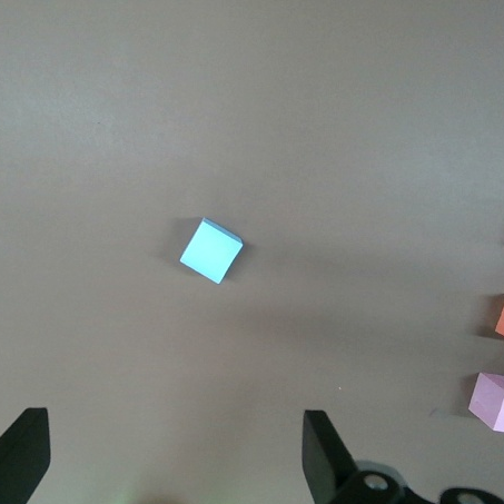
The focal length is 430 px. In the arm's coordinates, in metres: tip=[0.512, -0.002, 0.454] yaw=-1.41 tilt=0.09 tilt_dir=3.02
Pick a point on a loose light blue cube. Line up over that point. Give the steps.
Loose light blue cube: at (213, 249)
Going straight down, the gripper lands at: (202, 266)
Offset right in the image ≈ 0.015 m
Offset up in the image ≈ 0.022 m
Image right, in the arm's axes = (cos(yaw), sin(yaw)) = (cos(-1.41), sin(-1.41)) = (0.160, -0.987)
Image up, in the arm's axes = (-sin(yaw), cos(yaw)) = (0.987, 0.160)
Move = offset right × image right + offset up × image up = 0.015 × (0.160, -0.987) + 0.022 × (0.987, 0.160) = (0.024, -0.011) m
New position = tip + move = (0.512, -0.002) + (0.024, -0.011) = (0.536, -0.013) m
Length of the move = √(0.024² + (-0.011)²) = 0.026 m
Lined up before the move (within 0.02 m)? 0.026 ≥ 0.02, so no
